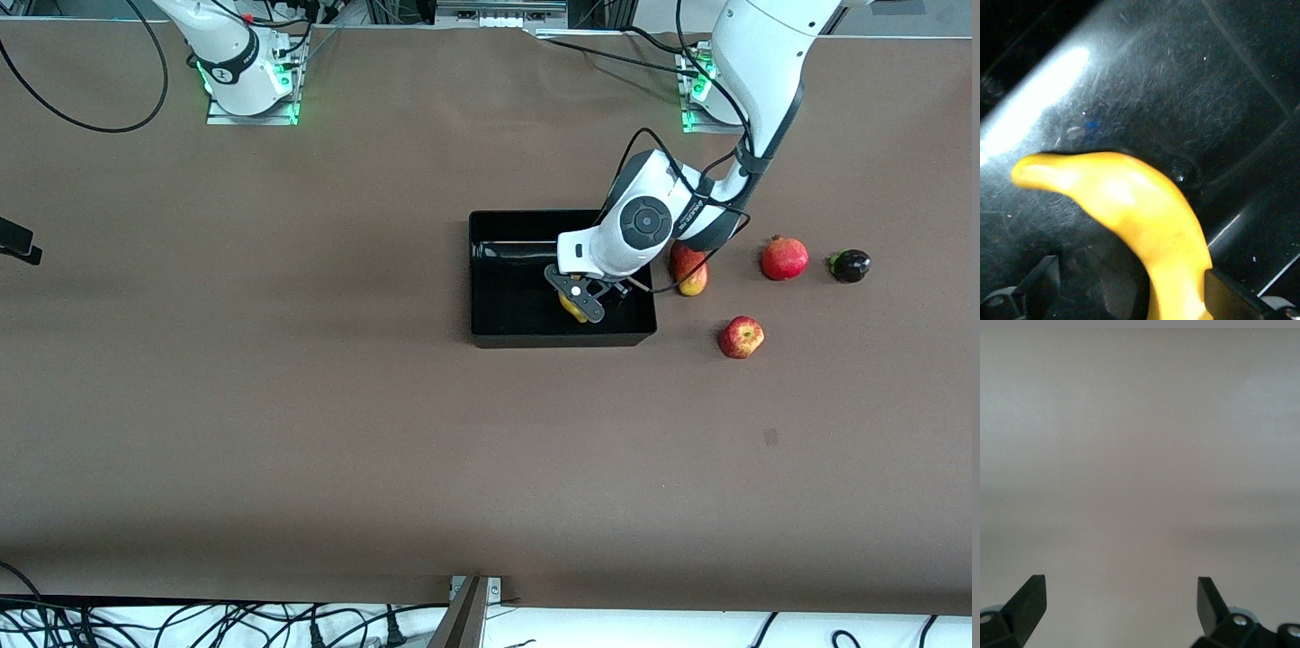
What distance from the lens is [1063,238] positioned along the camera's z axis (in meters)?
0.15

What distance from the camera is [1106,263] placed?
6.17 inches

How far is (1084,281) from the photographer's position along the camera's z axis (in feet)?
0.52

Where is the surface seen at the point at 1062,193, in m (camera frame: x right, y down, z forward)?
(-0.039, 0.017, 0.132)

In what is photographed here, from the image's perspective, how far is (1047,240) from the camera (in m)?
0.15

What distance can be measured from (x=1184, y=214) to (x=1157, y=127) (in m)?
0.05

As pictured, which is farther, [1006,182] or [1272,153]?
[1272,153]

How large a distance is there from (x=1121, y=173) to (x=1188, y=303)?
0.08 m

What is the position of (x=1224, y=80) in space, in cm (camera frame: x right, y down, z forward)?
(4.9, -4.6, 14.8)

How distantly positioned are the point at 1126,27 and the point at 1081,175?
3.17 inches

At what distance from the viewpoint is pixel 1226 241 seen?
0.17 m

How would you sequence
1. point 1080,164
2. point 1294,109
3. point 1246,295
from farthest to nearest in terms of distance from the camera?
point 1294,109
point 1080,164
point 1246,295

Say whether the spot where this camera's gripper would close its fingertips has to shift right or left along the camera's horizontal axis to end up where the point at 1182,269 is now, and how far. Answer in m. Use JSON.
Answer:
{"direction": "right", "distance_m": 0.024}

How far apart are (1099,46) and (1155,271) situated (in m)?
0.12

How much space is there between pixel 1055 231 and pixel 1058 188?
0.03 m

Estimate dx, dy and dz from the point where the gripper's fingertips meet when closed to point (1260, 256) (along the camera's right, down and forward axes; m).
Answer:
(0.085, 0.002, 0.009)

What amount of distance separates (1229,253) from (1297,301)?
2.84 inches

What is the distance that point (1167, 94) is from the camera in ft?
0.47

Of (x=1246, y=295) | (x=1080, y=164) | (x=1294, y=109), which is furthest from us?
(x=1294, y=109)

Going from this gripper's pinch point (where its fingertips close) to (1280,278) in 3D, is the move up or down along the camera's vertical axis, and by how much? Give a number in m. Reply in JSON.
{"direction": "down", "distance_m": 0.020}

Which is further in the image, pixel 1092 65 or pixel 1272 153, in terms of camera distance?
pixel 1272 153

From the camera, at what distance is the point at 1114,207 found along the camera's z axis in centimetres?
12.6

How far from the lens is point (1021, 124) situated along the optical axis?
136mm

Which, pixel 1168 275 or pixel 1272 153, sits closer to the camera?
pixel 1168 275

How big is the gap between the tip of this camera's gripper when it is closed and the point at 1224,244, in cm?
5.9

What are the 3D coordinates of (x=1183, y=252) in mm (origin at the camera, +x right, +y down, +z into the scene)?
(22, 48, 131)

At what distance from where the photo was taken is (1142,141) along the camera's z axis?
147mm
